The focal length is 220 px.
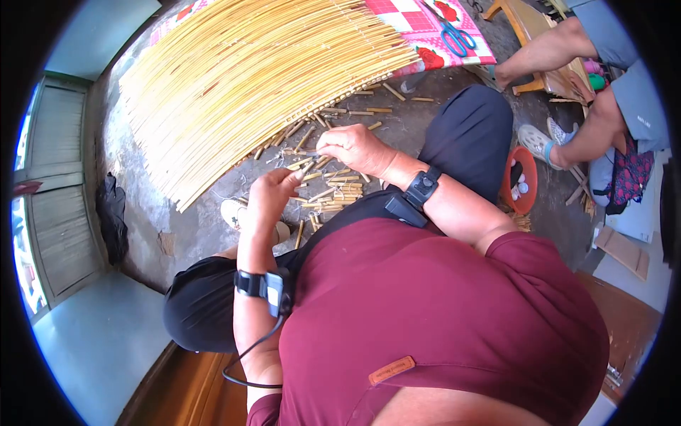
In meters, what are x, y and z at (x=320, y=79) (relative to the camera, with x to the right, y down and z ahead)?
(-0.041, -0.218, 0.308)

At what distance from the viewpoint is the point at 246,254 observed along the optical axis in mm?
282

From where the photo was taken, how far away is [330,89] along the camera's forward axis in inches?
12.28

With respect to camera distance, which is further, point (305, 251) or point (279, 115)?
point (305, 251)

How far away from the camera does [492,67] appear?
58.0 centimetres

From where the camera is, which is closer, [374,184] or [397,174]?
[397,174]

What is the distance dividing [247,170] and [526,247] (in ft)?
2.354

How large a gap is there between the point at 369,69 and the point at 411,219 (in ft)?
0.852

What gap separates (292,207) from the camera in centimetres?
66.8

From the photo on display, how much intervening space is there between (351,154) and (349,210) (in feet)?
0.377

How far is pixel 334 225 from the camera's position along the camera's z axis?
37.6cm

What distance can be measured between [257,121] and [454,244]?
0.334 metres

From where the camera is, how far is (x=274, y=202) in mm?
303

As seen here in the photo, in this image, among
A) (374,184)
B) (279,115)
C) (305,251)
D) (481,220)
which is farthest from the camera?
(374,184)

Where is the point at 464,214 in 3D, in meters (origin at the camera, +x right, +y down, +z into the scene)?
(0.178, 0.002, 0.293)

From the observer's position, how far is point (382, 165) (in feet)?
1.061

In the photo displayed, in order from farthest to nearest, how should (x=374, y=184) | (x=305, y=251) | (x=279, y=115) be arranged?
(x=374, y=184) > (x=305, y=251) > (x=279, y=115)

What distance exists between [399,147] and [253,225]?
21.87 inches

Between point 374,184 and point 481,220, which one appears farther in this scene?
point 374,184

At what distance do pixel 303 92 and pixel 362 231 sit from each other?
0.795ft

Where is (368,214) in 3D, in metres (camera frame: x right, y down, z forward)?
(0.038, 0.002, 0.368)

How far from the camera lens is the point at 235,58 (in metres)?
0.285

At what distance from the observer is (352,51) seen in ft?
0.993
